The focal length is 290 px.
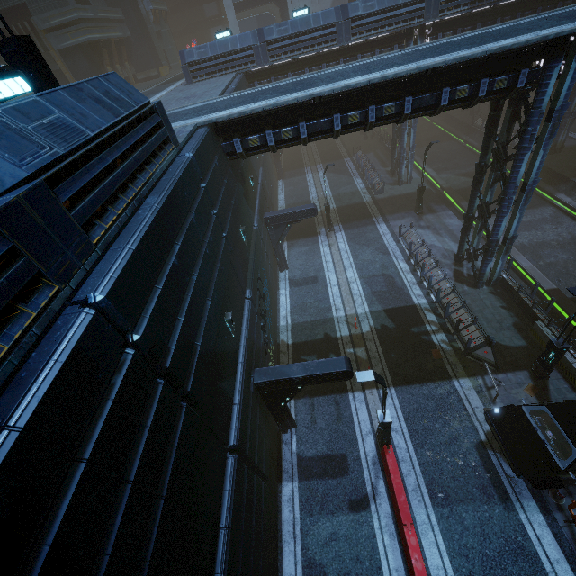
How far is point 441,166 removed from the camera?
3219 centimetres

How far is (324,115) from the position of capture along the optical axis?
38.1 feet

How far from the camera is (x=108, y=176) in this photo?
17.8 ft

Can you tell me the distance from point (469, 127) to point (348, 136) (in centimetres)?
1530

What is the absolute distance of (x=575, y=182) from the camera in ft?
76.6

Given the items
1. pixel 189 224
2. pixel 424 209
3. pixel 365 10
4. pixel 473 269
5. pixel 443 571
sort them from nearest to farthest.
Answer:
1. pixel 189 224
2. pixel 443 571
3. pixel 473 269
4. pixel 365 10
5. pixel 424 209

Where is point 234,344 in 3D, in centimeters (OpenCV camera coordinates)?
(-184, 193, 988)

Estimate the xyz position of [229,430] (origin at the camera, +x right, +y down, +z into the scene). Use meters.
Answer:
(-1.69, 4.15, 8.38)

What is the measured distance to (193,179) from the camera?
816 centimetres

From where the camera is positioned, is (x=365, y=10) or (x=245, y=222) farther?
(x=365, y=10)

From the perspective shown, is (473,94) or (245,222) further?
(245,222)

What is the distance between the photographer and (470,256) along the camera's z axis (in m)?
17.8

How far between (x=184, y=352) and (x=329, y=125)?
33.1 ft

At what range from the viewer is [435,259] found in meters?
20.2

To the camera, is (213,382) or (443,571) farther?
(443,571)

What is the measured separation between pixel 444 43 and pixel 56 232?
51.4ft

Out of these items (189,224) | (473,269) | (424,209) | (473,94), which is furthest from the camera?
(424,209)

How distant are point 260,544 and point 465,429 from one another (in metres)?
9.37

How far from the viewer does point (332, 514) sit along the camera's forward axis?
11219 millimetres

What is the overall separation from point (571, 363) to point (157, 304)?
1682 cm

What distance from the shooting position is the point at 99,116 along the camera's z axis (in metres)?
5.65

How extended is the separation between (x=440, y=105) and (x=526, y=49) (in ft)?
9.52

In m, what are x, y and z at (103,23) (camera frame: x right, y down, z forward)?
(-18.24, -26.05, 28.41)
